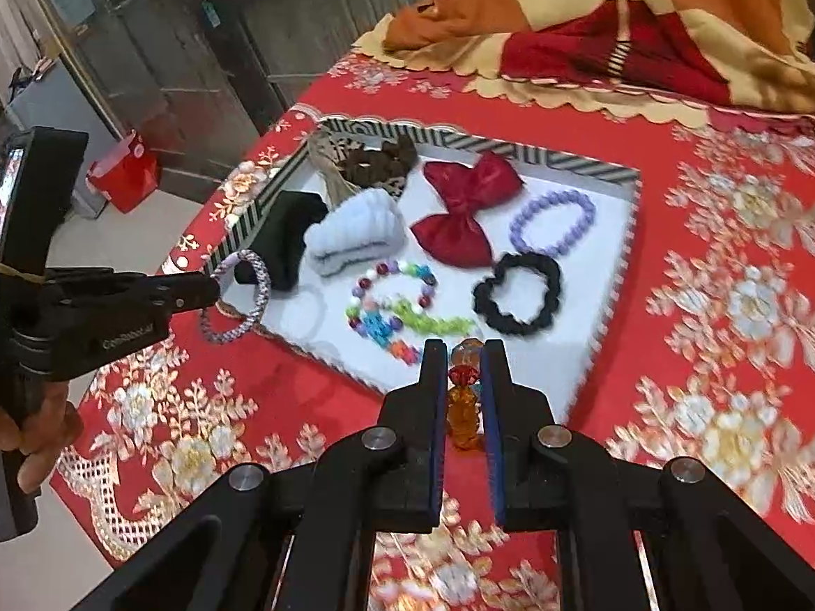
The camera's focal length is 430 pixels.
**If you use the black scrunchie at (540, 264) as a reference, is the red floral cloth at (753, 352) on the left or the right in the photo?**
right

**Given the red floral cloth at (753, 352), is the red bow left or right of it in the image?**
left

**Quick check: is the black scrunchie narrow enough for fingers that open to 3 cm? Answer yes or no.**
no

**Picture-wise, does getting the red floral cloth at (753, 352) to the red bow require moving it down or up?**
up

